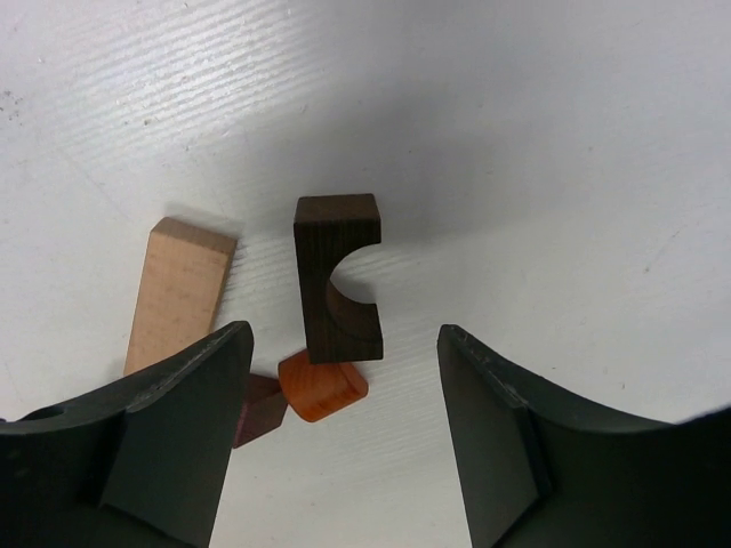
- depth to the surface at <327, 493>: 25.6 cm
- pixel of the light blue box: not in view
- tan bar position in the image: <177, 291>
